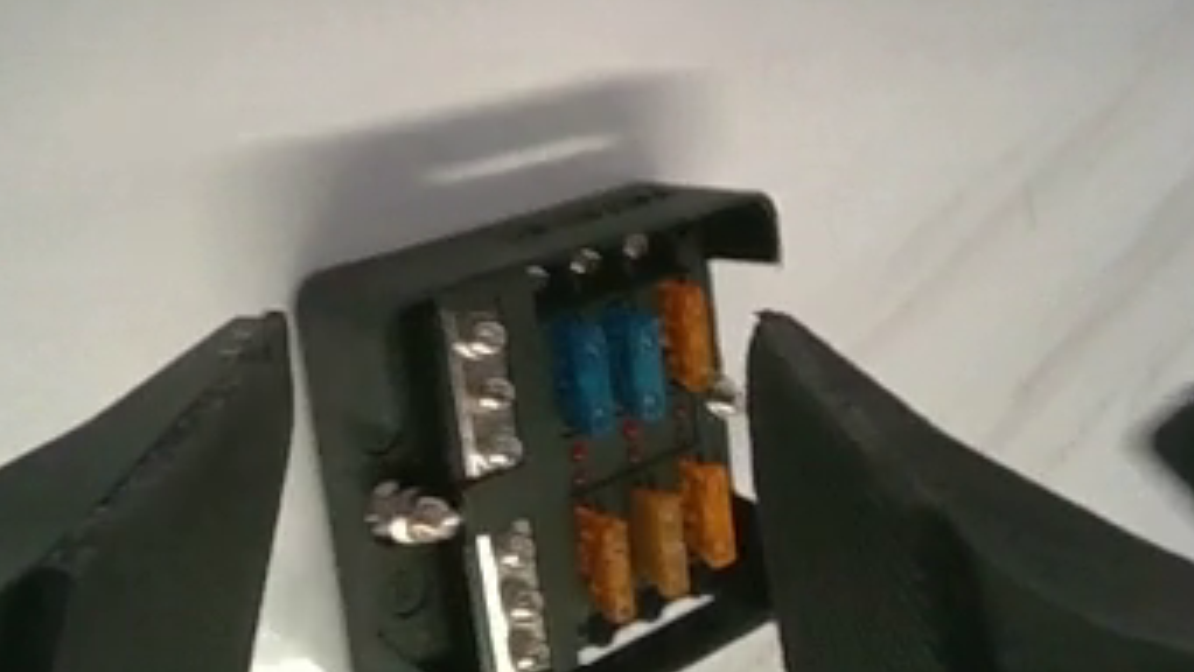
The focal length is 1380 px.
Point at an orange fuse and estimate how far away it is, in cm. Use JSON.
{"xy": [709, 502], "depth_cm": 25.8}
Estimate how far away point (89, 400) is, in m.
0.220
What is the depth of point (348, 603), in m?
0.246
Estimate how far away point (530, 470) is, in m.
0.241
